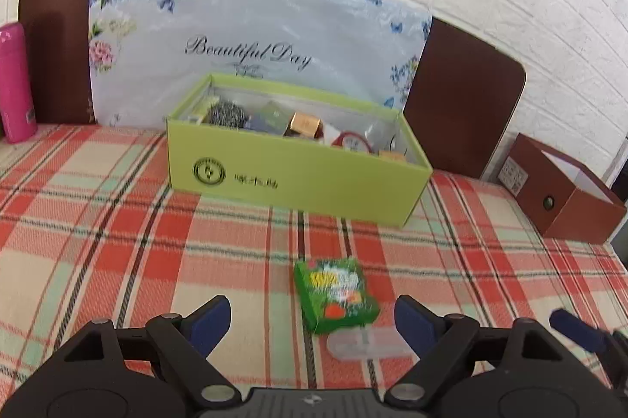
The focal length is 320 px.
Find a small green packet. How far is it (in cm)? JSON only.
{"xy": [335, 294], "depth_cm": 26.2}
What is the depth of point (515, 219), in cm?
46.2
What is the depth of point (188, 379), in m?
0.064
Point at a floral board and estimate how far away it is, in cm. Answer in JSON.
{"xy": [255, 51], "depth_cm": 38.2}
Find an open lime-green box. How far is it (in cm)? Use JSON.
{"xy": [299, 175], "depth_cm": 32.4}
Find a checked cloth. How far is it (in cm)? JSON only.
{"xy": [100, 232], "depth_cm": 26.8}
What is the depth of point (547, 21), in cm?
36.5
